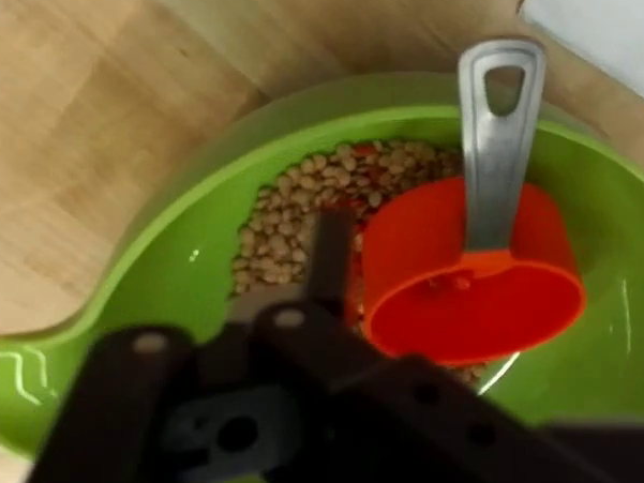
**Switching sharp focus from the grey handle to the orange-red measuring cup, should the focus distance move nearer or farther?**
Farther.

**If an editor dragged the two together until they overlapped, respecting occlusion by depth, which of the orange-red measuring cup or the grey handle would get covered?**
The orange-red measuring cup.

